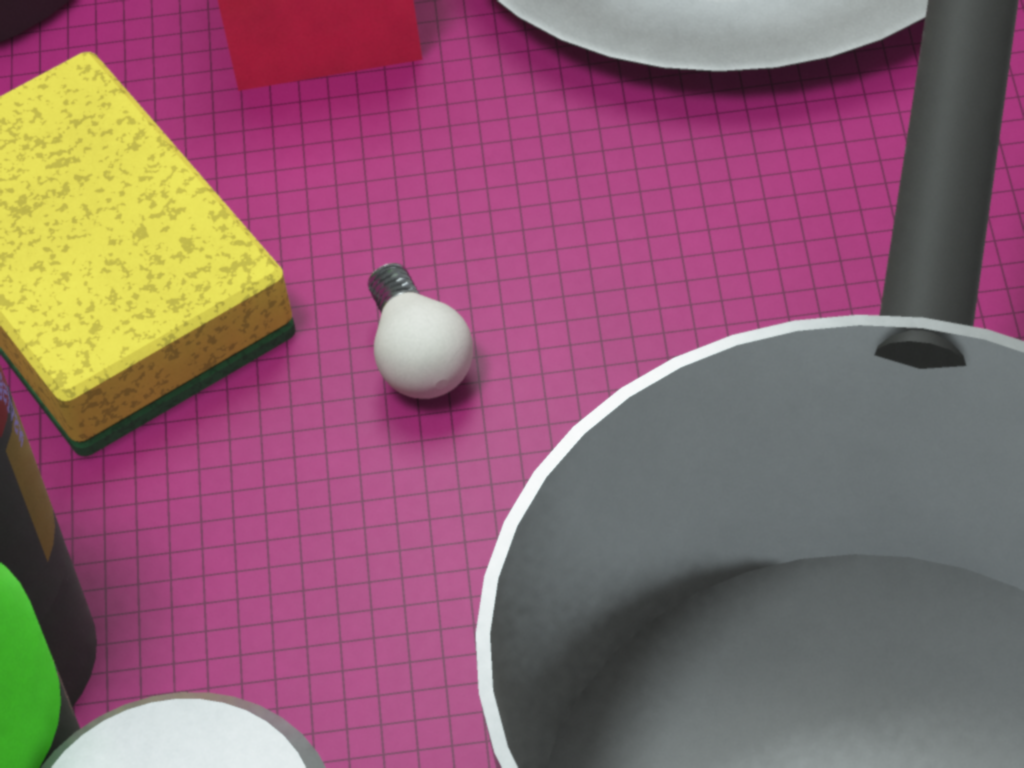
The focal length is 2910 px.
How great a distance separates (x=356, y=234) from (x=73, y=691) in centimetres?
16.4

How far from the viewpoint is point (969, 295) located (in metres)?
0.675

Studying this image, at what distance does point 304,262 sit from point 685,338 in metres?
0.111

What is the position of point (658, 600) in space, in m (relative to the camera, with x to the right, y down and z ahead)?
(0.037, 0.054, 0.727)

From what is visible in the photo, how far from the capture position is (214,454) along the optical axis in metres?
0.779

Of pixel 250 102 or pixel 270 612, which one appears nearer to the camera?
pixel 270 612

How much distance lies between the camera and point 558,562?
0.675 metres

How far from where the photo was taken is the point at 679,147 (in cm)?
83.1

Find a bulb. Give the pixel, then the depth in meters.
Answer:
(417, 337), 0.765 meters

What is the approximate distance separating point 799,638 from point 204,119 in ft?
0.820

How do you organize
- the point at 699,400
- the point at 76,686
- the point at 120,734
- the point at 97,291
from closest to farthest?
the point at 120,734, the point at 699,400, the point at 76,686, the point at 97,291

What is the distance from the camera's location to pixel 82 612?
73.0 cm

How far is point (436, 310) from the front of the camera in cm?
77.0

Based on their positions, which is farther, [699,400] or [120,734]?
[699,400]

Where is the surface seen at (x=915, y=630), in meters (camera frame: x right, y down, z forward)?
(0.100, 0.061, 0.723)

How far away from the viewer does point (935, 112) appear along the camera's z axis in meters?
0.692

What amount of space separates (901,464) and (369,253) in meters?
0.183

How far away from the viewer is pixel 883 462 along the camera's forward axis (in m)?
0.707
